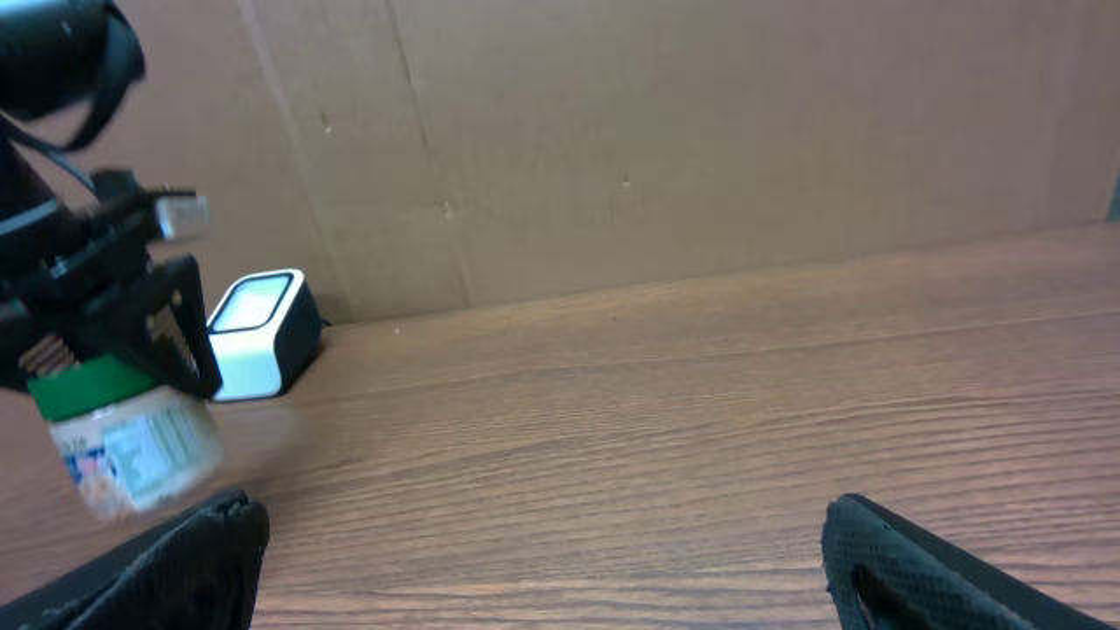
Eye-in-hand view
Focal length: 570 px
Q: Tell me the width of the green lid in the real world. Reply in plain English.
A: Measured across, the green lid comes to 22mm.
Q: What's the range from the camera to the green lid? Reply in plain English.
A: The distance from the camera to the green lid is 278mm.
